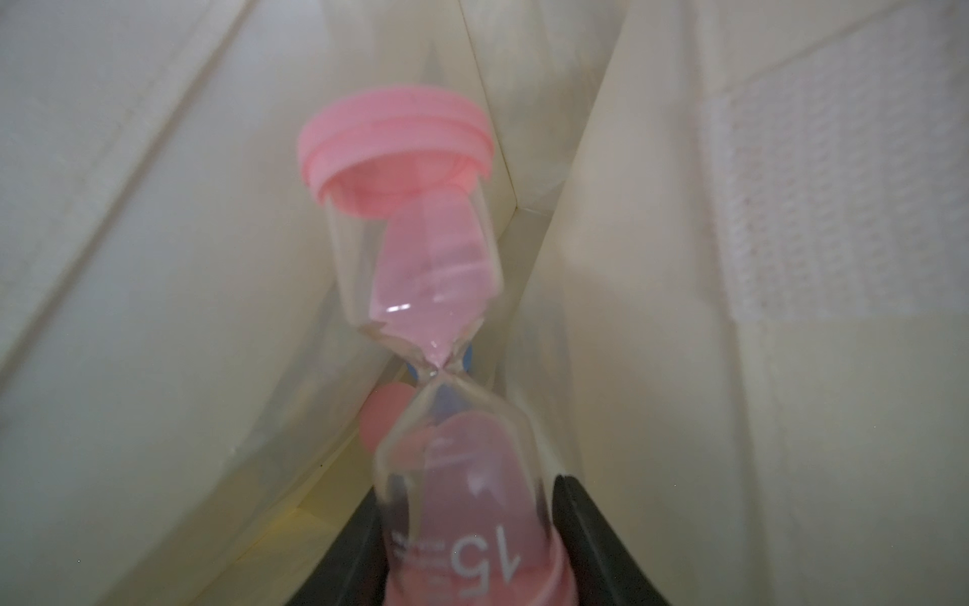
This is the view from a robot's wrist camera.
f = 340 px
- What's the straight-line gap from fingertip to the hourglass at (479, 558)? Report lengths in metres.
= 0.024
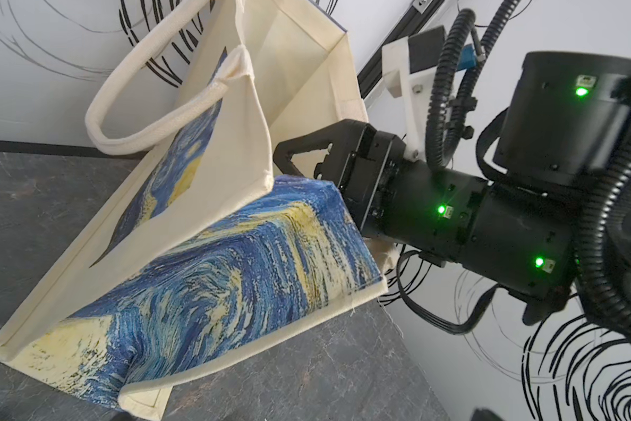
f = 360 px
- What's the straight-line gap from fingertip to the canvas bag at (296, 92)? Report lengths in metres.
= 0.420
